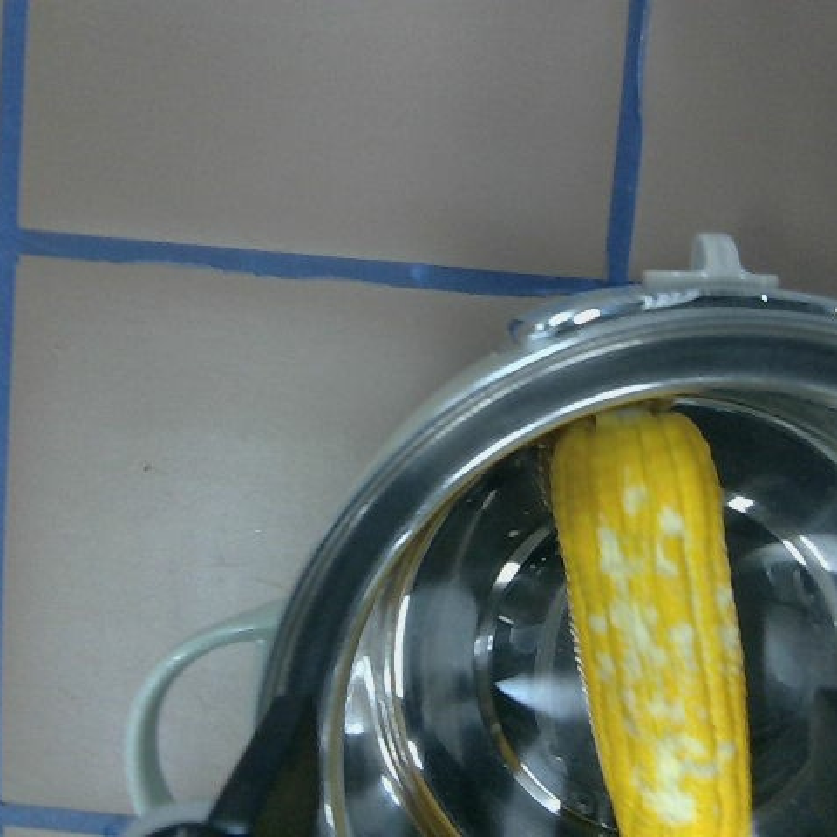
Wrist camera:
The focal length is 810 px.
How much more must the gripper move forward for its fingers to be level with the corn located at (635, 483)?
78 millimeters
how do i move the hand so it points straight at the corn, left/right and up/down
28 millimeters right, 31 millimeters up
